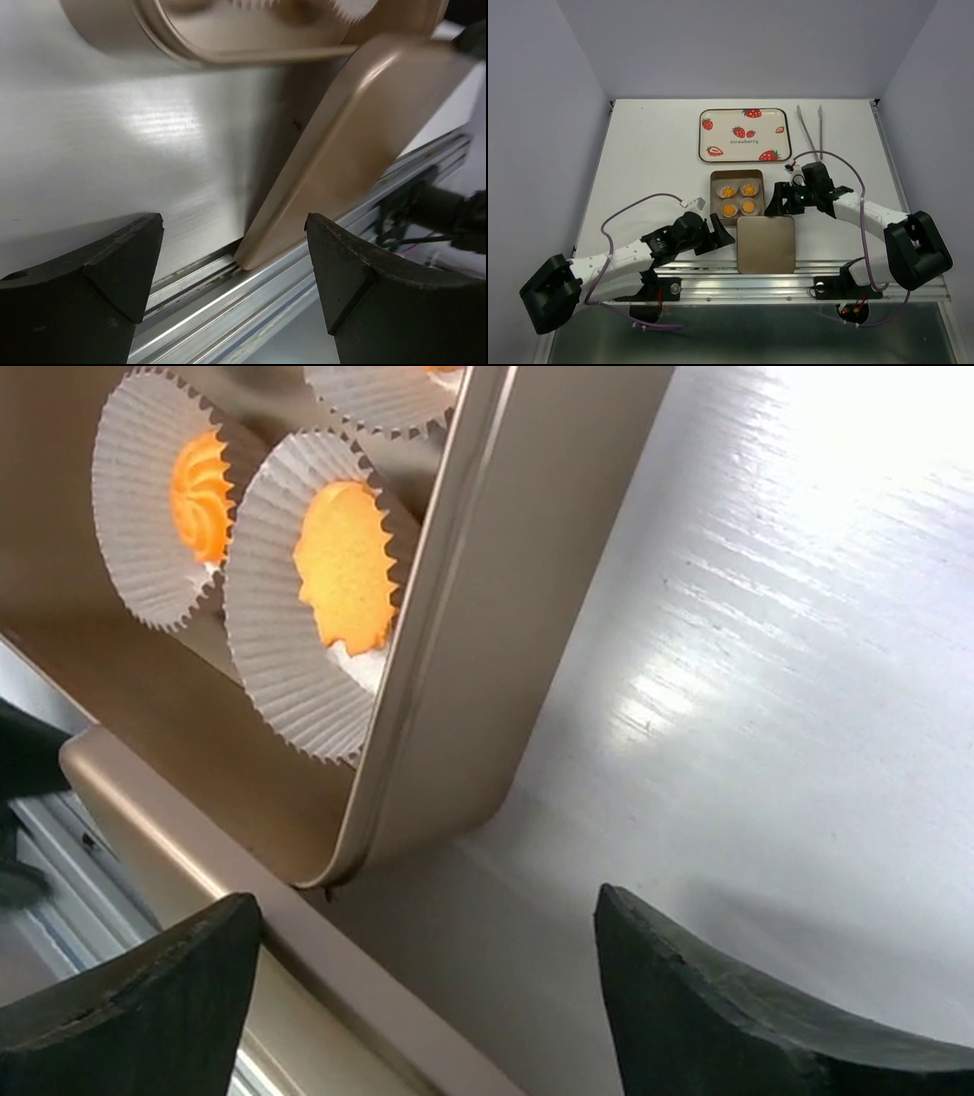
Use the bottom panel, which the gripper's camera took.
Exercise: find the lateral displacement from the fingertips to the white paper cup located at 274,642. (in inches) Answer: With respect to the gripper tips, the lateral displacement of the white paper cup located at 274,642 is 1.6 in to the left.
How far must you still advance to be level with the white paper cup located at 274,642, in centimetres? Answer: The remaining forward travel before the fingers are even with the white paper cup located at 274,642 is 7.7 cm.
